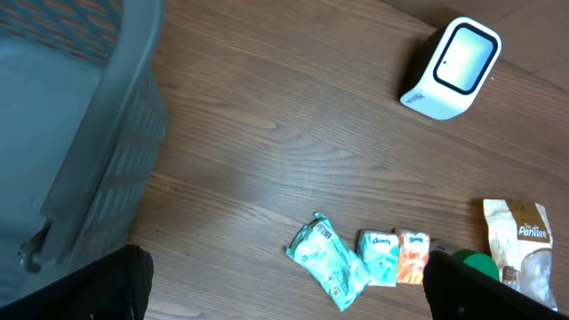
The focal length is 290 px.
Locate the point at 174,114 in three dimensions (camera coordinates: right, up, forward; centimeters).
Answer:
(-15.5, 6.5, 40.3)

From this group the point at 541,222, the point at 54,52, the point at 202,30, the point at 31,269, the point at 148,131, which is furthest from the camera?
the point at 541,222

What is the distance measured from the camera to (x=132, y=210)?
1.086ft

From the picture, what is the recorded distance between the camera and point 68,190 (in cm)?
12.3

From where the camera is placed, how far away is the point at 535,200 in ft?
1.673

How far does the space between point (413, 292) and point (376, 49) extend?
394 mm

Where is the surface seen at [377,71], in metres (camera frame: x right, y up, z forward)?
(0.148, 0.144, 0.464)

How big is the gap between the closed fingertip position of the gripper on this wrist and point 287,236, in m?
0.337

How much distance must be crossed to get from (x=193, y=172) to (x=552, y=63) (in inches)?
24.00

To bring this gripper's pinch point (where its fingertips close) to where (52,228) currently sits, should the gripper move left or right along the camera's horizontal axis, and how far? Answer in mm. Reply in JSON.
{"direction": "left", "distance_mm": 98}

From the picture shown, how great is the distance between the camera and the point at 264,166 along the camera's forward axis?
422 millimetres

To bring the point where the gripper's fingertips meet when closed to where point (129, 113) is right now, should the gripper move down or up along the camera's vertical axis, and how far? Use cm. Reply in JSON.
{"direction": "up", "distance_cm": 5.6}

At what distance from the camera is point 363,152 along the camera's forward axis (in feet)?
1.483

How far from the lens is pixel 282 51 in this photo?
43.6 cm

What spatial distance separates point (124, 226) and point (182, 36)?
0.268 meters

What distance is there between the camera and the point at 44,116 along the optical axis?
0.347 metres

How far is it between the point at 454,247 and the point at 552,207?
214mm

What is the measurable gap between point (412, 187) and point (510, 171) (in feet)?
0.641

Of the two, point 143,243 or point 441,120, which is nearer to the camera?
point 143,243

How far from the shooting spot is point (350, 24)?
0.459m

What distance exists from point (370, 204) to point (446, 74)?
218mm

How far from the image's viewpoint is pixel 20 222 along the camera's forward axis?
33.9 centimetres

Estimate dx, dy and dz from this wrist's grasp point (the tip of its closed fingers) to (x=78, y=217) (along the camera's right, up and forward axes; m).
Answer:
(-0.089, 0.009, 0.030)

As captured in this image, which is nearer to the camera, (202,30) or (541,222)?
(202,30)

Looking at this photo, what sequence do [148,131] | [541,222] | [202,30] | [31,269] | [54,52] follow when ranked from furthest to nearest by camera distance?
1. [541,222]
2. [202,30]
3. [54,52]
4. [148,131]
5. [31,269]

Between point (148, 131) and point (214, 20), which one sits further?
point (214, 20)

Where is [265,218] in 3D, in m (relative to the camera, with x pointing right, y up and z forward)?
(-0.029, -0.083, 0.419)
